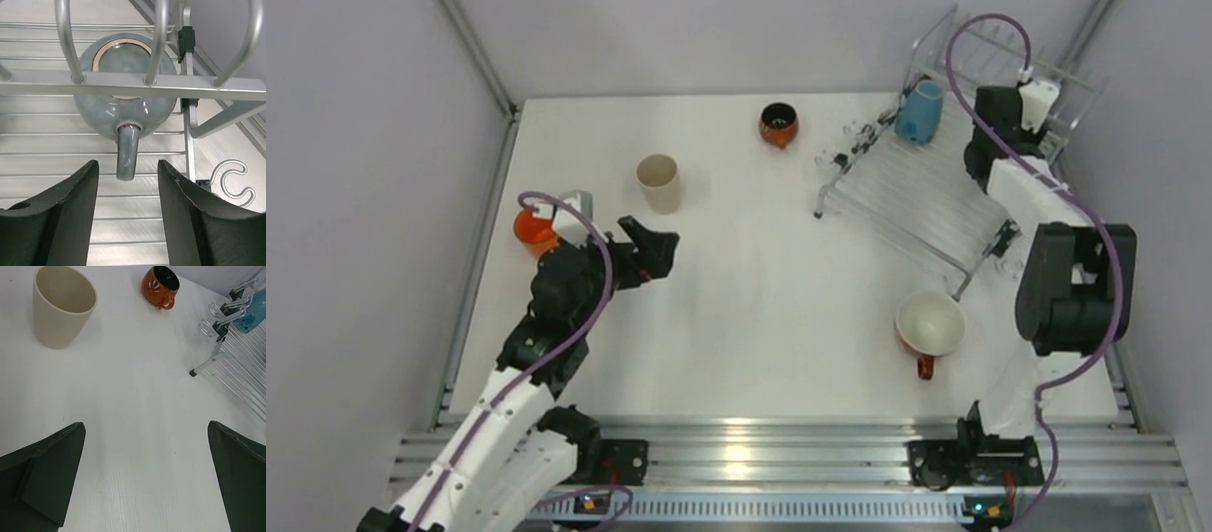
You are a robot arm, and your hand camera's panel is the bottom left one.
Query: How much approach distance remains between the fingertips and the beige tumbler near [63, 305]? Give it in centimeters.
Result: 24.5 cm
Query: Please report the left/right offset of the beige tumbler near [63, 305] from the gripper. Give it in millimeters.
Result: 128 mm to the left
